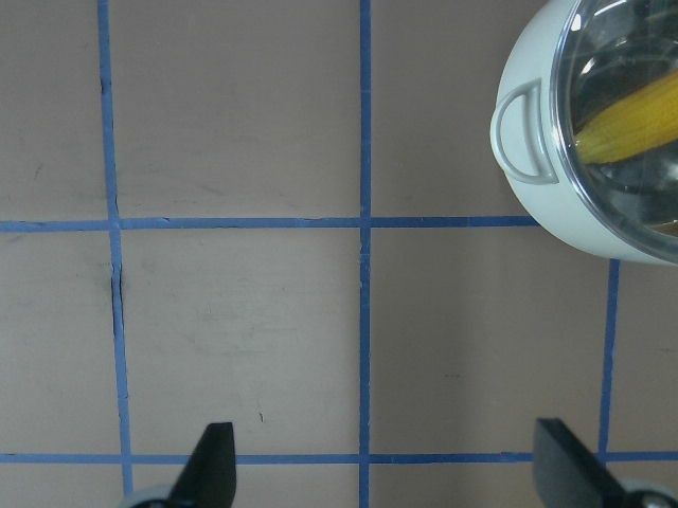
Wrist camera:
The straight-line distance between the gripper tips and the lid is 390 mm.
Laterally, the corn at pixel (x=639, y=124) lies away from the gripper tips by 212 mm right.
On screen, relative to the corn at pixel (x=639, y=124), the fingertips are lower.
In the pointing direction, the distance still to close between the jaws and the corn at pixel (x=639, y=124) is 223 mm.
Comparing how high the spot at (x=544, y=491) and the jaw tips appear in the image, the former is lower.
